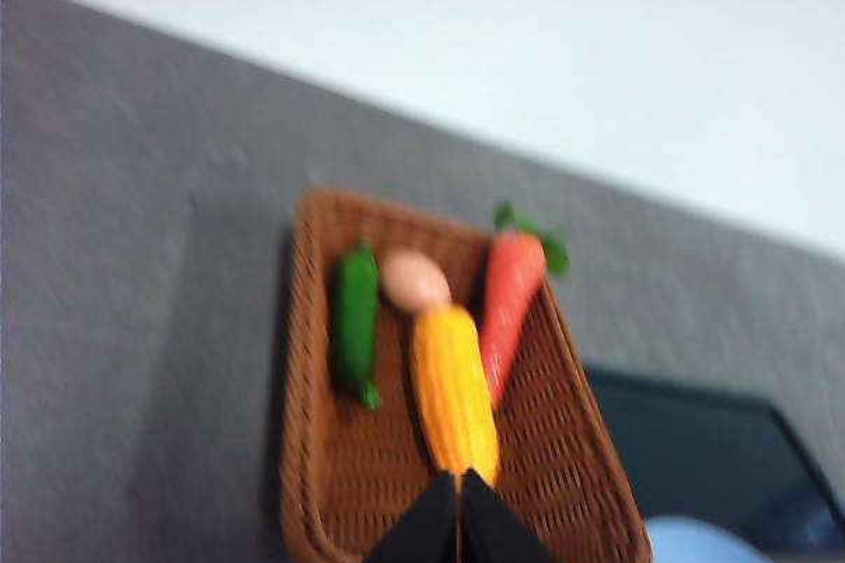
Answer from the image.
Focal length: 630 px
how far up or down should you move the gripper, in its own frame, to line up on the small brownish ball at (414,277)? 48 mm down
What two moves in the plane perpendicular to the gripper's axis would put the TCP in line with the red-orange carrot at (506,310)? 33 mm right, 71 mm down
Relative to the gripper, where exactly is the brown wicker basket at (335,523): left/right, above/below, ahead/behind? 66 mm left, 139 mm down, 173 mm forward
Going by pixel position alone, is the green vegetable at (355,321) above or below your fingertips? Above
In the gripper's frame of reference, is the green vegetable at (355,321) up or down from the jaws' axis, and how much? 63 mm down
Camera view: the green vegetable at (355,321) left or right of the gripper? Left
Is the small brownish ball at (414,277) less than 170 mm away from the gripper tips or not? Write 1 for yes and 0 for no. 0
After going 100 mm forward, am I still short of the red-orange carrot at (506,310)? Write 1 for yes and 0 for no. 1
